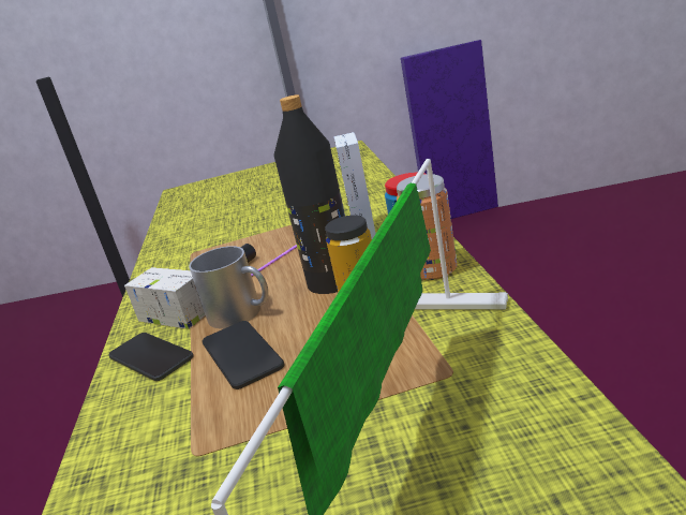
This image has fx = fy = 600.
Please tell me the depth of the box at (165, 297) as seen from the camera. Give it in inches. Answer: About 38 inches.
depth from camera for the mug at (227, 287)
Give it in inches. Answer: About 36 inches.
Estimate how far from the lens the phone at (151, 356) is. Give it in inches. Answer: About 35 inches.
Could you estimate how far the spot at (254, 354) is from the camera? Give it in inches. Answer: About 33 inches.
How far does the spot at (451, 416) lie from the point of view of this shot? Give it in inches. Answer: About 26 inches.
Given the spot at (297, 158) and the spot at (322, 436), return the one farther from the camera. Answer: The spot at (297, 158).
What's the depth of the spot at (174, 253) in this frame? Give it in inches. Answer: About 51 inches.
